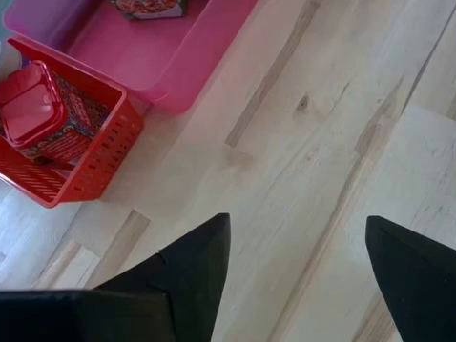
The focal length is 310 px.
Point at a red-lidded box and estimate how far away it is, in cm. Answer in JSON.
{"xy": [52, 117], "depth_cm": 22.7}
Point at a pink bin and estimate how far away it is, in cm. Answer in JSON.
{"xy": [158, 55], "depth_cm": 32.9}
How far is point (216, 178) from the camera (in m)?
0.285
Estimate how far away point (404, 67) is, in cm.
28.5
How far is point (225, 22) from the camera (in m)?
0.292
